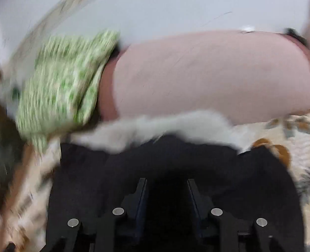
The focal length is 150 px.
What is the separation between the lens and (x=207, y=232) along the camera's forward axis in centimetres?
5.6

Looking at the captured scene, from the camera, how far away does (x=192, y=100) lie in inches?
15.19

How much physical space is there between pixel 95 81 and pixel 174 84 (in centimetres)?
25.0

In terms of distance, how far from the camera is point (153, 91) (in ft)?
1.347

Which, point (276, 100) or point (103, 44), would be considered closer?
point (276, 100)

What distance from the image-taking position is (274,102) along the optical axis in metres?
0.331

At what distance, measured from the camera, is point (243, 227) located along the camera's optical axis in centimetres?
5.3

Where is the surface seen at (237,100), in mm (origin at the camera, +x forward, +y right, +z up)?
(360, 216, 73)

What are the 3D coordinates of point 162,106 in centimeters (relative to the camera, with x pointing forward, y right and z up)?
(41.1, 2.0, 5.4)

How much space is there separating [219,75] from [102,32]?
1.655 ft

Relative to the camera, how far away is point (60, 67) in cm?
42.0

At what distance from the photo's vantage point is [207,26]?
0.490m

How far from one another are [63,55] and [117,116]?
43.5cm

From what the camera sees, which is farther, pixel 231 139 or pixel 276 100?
pixel 276 100

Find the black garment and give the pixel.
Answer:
[242,177]

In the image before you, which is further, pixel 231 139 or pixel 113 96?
pixel 113 96

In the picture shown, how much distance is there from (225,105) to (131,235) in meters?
0.389

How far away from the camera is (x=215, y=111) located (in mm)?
384
